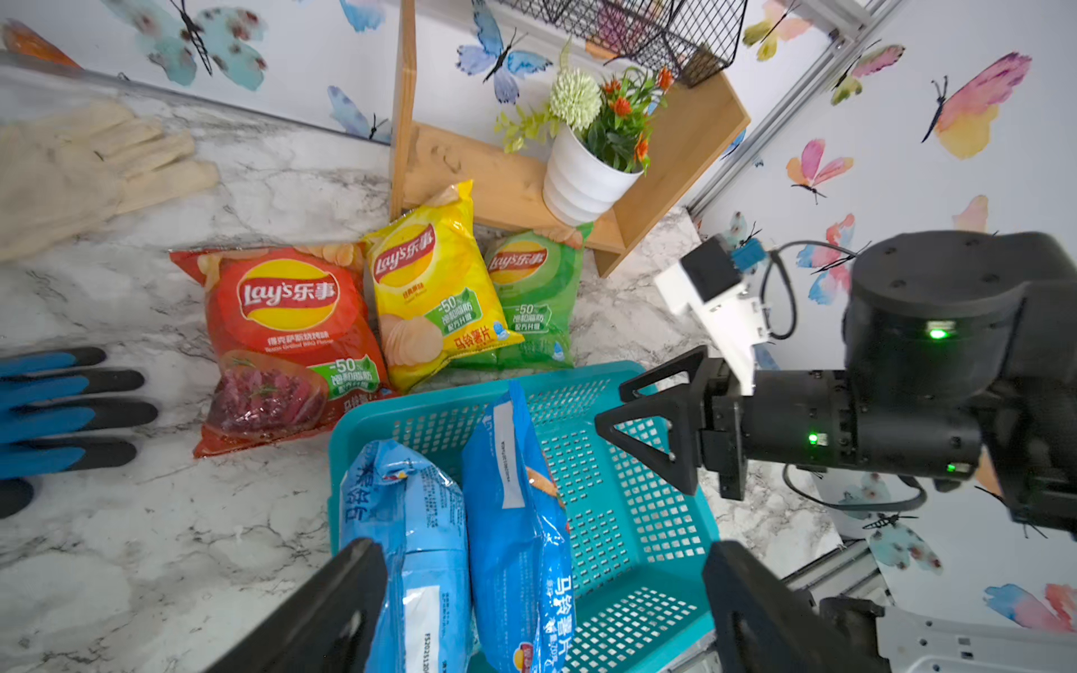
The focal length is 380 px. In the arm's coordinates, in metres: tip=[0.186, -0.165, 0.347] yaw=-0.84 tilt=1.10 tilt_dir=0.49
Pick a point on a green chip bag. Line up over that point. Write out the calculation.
Green chip bag: at (533, 264)
Going straight down, the gripper lands at: (428, 583)
Error right in the picture ~ 0.087 m
Error up in the picture ~ 0.317 m
Picture right, in the arm's axes = (cos(yaw), sin(yaw)) = (cos(-0.84), sin(-0.84)) = (0.667, -0.745)
Picture up, in the arm's axes = (-sin(yaw), cos(yaw)) = (0.745, 0.667)
Move = error right * picture right + error up * picture up = 0.087 * (0.667, -0.745) + 0.317 * (0.745, 0.667) = (0.294, 0.147) m
Target = tip + move = (0.186, -0.165) + (0.294, 0.147) = (0.480, -0.018) m
Length of the move = sqrt(0.294**2 + 0.147**2) = 0.329 m
Lined up already (within 0.02 m)? 0.329 >= 0.02, so no
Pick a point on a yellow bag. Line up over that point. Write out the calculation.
Yellow bag: at (439, 307)
Going straight down, the gripper lands at: (428, 583)
Error right in the picture ~ -0.012 m (measured parallel to the ground, though from here the point appears right of the landing spot)
Error up in the picture ~ 0.230 m
Picture right, in the arm's axes = (cos(yaw), sin(yaw)) = (cos(-0.84), sin(-0.84)) = (0.667, -0.745)
Picture up, in the arm's axes = (-sin(yaw), cos(yaw)) = (0.745, 0.667)
Move = error right * picture right + error up * picture up = -0.012 * (0.667, -0.745) + 0.230 * (0.745, 0.667) = (0.163, 0.162) m
Target = tip + move = (0.186, -0.165) + (0.163, 0.162) = (0.349, -0.003) m
Length of the move = sqrt(0.163**2 + 0.162**2) = 0.230 m
Lined up already (within 0.02 m)? 0.230 >= 0.02, so no
